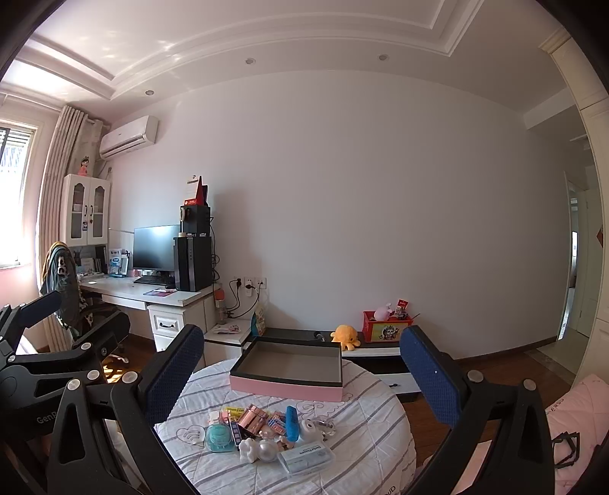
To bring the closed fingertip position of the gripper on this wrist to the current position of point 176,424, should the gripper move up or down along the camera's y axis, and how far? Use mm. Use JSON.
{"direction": "down", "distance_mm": 313}

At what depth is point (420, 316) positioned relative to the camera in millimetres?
1653

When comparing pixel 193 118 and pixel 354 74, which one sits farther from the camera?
pixel 193 118

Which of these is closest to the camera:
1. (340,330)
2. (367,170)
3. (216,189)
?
(340,330)

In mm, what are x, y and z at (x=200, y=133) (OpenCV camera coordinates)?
(-887, -1134, 1730)

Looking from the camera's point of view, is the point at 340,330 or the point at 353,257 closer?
the point at 340,330

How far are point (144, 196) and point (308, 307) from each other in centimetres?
182.3

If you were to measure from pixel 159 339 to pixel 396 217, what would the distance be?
6.162 feet

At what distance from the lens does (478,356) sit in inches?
63.40

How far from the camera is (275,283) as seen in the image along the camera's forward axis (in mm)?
1749

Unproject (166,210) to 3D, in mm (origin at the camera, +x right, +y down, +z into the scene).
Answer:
(-1179, -445, 1807)

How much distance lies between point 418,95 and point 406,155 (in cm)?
69.0

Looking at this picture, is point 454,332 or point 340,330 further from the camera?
point 454,332

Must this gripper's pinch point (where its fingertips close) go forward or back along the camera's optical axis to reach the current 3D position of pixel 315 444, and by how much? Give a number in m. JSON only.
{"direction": "forward", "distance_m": 0.197}

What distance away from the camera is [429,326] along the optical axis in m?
1.651

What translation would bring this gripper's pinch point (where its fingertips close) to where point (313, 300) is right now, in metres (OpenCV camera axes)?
(0.095, 0.257, 1.600)

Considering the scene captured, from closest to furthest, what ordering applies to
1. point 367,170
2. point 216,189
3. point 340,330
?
point 340,330, point 367,170, point 216,189

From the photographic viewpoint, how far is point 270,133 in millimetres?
1673

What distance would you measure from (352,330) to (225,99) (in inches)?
85.54

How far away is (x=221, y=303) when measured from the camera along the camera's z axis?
166.0 centimetres

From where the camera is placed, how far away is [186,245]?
4.697 feet

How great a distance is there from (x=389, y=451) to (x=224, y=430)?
32.1 cm

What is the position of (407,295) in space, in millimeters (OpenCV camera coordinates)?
(824, 265, 1653)

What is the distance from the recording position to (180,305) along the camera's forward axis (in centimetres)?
124.6

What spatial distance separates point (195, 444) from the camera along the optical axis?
12.46 inches

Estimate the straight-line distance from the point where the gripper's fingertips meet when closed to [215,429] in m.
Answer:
0.399

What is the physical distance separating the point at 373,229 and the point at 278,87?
57.80 inches
